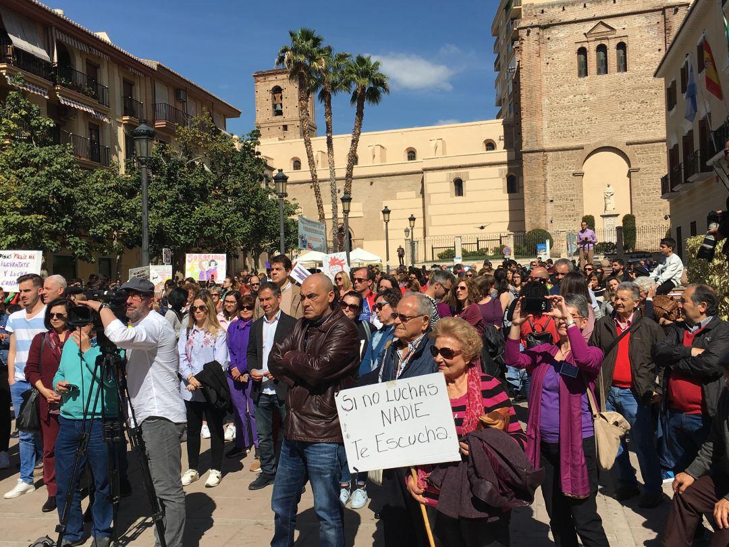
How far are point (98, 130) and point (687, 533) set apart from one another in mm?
30192

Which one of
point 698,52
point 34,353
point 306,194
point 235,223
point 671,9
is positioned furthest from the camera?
point 306,194

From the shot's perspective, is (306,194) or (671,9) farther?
(306,194)

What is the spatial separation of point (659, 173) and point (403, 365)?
4158 centimetres

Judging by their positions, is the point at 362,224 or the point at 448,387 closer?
the point at 448,387

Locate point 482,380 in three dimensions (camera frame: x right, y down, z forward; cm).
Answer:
(66, 59, 353)

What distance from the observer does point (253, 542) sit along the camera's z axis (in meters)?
4.95

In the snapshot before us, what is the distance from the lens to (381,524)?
17.1 ft

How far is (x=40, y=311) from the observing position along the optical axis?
21.6 ft

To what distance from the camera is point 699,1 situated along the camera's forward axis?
21125 mm

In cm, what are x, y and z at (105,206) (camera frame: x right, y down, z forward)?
(-915, -235, 2256)

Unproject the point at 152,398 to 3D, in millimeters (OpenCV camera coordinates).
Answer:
(-1480, 873, 4453)

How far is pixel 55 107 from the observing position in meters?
26.6

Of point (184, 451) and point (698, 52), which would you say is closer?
point (184, 451)

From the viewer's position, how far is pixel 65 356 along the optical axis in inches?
200

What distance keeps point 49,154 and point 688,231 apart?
24435 mm

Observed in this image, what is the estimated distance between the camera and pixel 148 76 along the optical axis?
108 ft

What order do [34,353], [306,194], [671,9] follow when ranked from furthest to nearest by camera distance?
1. [306,194]
2. [671,9]
3. [34,353]

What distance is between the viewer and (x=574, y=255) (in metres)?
33.5

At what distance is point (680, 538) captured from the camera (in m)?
3.80

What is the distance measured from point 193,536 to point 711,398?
4.12 meters

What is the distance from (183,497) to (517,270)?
947 centimetres

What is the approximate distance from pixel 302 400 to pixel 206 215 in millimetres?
23392
